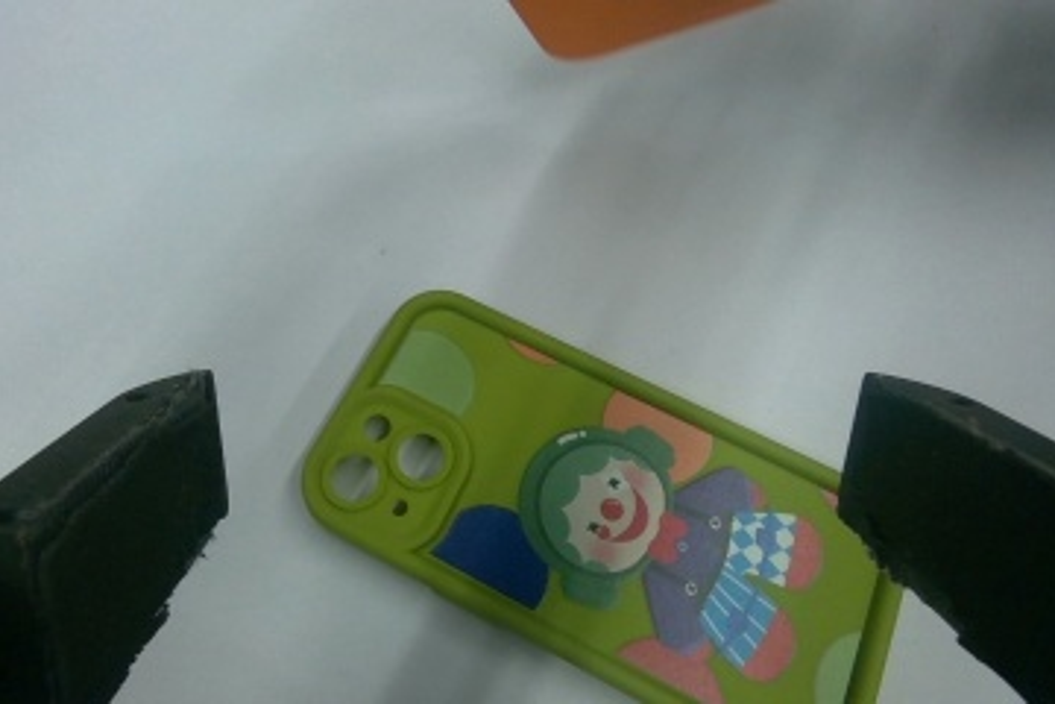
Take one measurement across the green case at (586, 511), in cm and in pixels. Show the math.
Actual span ≈ 15.0 cm
Edges: (345, 394), (883, 656)
Apparent span = √((883 − 345)² + (656 − 394)²) = 598 px
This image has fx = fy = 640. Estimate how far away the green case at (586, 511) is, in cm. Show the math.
Depth = focal length × actual span / apparent span = 640 × 15.0 / 598 = 16.1 cm
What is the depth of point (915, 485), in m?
0.080
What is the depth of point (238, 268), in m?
0.205
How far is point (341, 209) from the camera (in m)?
0.213
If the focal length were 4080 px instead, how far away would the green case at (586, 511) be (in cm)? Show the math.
Depth = focal length × actual span / apparent span = 4080 × 15.0 / 598 = 102.3 cm
